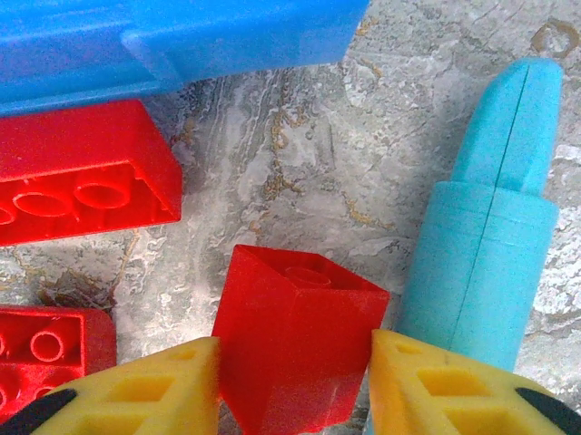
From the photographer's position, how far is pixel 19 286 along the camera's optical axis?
4.66 inches

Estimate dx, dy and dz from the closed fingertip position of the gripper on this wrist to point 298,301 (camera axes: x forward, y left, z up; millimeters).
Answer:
(-17, 0, 17)

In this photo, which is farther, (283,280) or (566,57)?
(566,57)

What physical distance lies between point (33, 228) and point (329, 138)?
9.4 cm

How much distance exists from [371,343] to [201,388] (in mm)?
41

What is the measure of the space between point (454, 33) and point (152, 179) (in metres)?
0.100

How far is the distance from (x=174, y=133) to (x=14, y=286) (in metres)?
0.076

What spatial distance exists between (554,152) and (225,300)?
0.114 metres

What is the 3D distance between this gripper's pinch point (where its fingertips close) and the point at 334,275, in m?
0.024

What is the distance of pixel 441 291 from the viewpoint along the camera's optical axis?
0.315ft

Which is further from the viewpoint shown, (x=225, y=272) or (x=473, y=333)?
(x=225, y=272)

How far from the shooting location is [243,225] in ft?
0.382

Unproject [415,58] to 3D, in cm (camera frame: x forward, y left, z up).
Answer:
(11.0, -3.9, 5.0)

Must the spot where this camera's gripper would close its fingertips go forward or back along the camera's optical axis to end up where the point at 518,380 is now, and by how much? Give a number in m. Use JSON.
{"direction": "back", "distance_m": 0.028}

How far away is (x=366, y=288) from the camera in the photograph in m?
0.093

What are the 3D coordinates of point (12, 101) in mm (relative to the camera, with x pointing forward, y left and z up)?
(83, 66, 27)

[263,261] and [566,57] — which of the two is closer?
[263,261]

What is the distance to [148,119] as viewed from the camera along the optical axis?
9.0 centimetres

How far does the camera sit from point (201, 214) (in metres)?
0.116

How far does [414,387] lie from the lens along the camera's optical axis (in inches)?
2.51

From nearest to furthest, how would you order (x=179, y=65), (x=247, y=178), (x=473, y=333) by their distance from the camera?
(x=179, y=65), (x=473, y=333), (x=247, y=178)

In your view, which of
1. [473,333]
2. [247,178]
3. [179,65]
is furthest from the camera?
[247,178]

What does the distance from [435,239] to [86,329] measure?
103 mm

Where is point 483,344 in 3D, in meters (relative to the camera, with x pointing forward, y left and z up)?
(0.092, -0.050, -0.033)

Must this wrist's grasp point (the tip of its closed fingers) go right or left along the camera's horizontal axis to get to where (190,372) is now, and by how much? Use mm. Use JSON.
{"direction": "left", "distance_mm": 21}

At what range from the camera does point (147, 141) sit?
0.289 ft

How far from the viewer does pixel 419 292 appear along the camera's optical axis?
10.1 cm
